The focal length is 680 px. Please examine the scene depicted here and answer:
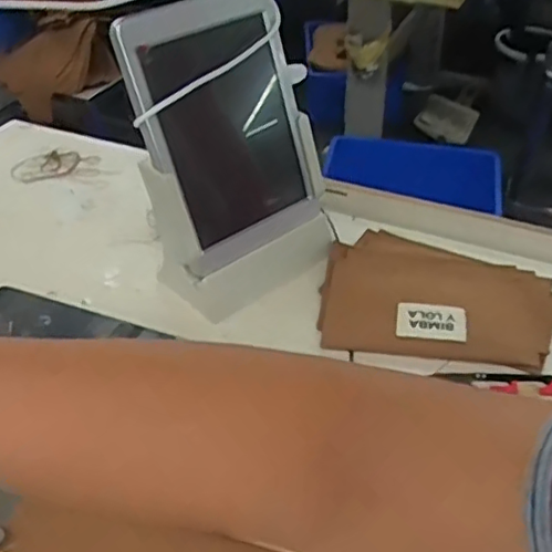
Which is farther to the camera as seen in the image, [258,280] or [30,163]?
[30,163]

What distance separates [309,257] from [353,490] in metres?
0.39

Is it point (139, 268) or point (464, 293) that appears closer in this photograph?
point (464, 293)

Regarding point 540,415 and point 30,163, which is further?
point 30,163

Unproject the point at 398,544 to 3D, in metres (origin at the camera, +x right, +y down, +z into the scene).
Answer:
(0.049, 0.107, 0.263)

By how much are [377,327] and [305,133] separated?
0.19 m

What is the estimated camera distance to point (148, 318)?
60.9 centimetres

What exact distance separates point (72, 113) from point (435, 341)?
1.55 metres

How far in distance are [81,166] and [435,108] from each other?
1809mm

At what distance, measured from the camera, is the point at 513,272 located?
0.64 metres

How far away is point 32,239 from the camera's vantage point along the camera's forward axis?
2.325ft

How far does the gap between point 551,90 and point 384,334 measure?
1.85 meters

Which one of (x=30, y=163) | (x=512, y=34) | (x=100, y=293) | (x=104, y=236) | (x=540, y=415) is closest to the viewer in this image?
(x=540, y=415)

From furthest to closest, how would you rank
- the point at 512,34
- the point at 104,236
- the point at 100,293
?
1. the point at 512,34
2. the point at 104,236
3. the point at 100,293

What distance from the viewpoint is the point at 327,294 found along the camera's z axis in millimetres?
618

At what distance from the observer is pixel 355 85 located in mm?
2106

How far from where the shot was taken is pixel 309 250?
0.64 m

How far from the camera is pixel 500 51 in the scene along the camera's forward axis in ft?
8.74

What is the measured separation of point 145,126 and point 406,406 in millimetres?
353

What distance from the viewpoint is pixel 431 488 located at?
25.3 centimetres

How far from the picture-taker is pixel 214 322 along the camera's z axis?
23.71 inches

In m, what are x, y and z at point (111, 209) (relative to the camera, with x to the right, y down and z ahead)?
(-0.179, -0.072, 0.753)

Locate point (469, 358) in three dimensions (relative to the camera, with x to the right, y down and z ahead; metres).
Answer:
(0.162, 0.069, 0.554)
